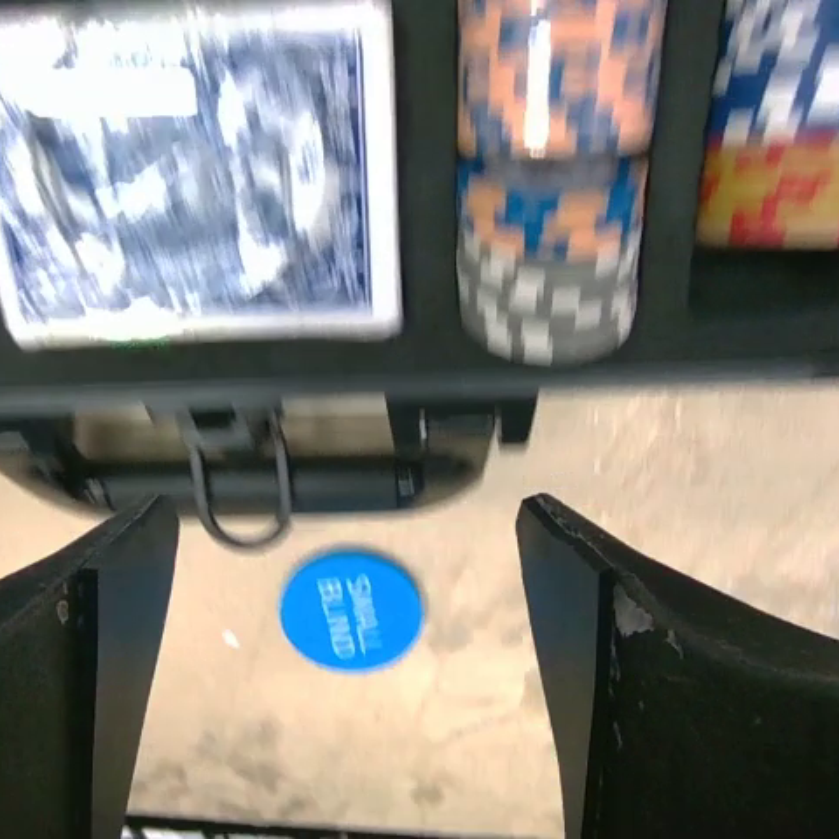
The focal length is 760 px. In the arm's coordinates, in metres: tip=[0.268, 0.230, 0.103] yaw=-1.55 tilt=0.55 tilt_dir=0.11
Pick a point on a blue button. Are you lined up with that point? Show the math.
Blue button: at (353, 602)
Going straight down, the gripper lands at: (365, 379)
Offset right in the image ~ -0.005 m
Offset up in the image ~ -0.083 m
Image right, in the arm's axes = (cos(yaw), sin(yaw)) = (cos(-1.55), sin(-1.55)) = (0.021, -1.000)
Image up, in the arm's axes = (-sin(yaw), cos(yaw)) = (1.000, 0.021)
Move = offset right * image right + offset up * image up = -0.005 * (0.021, -1.000) + (-0.083) * (1.000, 0.021) = (-0.083, 0.003) m
New position = tip + move = (0.268, 0.230) + (-0.083, 0.003) = (0.185, 0.233) m
Length of the move = sqrt((-0.083)**2 + 0.003**2) = 0.083 m
Lined up (within 0.02 m)? 0.083 >= 0.02, so no
